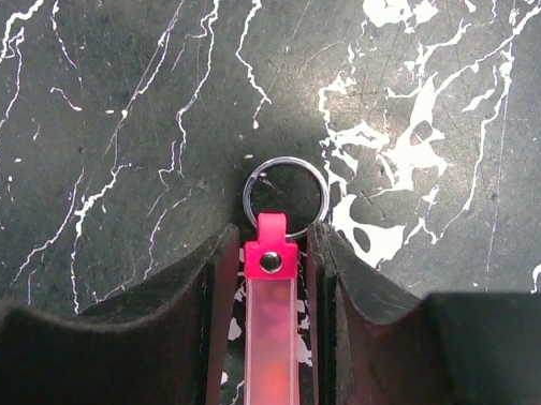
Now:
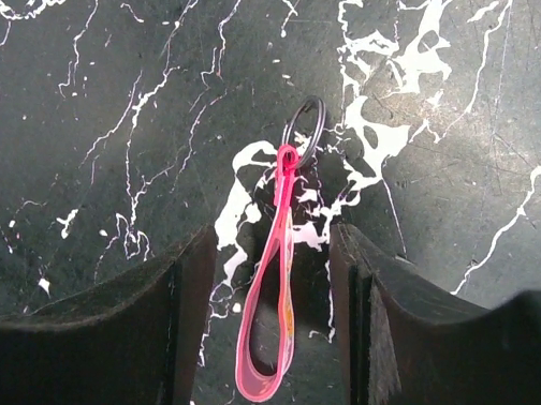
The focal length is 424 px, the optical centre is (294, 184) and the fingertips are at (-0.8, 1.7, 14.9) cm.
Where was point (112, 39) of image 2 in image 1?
[42, 130]
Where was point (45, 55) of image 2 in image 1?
out of view
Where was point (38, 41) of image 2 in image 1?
out of view
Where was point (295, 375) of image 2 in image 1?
out of view
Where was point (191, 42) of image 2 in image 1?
[144, 134]
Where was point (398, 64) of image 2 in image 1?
[389, 159]
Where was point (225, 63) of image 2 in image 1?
[188, 159]
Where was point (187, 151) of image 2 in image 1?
[147, 262]
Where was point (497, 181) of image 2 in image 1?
[498, 281]
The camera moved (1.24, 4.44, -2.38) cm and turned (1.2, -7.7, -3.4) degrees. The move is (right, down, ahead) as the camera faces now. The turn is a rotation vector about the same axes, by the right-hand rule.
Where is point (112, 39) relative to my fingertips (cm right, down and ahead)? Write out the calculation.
Same point in image 1: (42, 130)
Lens distortion: small
Without the rotation = (42, 130) rotated by (-1.2, 7.7, 3.4) degrees = (117, 130)
Shift in y = 130 - 39 = 91 px
Pixels from centre = 130 - 184 = -54 px
Depth = (focal length * move down - pixels from centre * move ahead) / shift = (424 * 4.44 - (-54) * (-2.38)) / 91 = (1882.56 - 128.52) / 91 = 1754.04 / 91 = 19.3 cm
Right of the camera ≈ -8.4 cm
Down from the camera ≈ -6.7 cm
Offset = (right, down, depth) - fingertips = (-8.4, -6.7, 19.3) - (-0.8, 1.7, 14.9) = (-7.6, -8.4, 4.4) cm
If I closed now, would that point be between the fingertips? no
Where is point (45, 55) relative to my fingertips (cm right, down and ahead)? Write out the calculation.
Same point in image 1: out of view, so can't triangulate
Estimated depth ≈ 19.6 cm
Right of the camera ≈ -11.7 cm
Down from the camera ≈ -6.1 cm
Offset = (right, down, depth) - fingertips = (-11.7, -6.1, 19.6) - (-0.8, 1.7, 14.9) = (-10.9, -7.8, 4.7) cm
If I closed now, would that point be between the fingertips? no
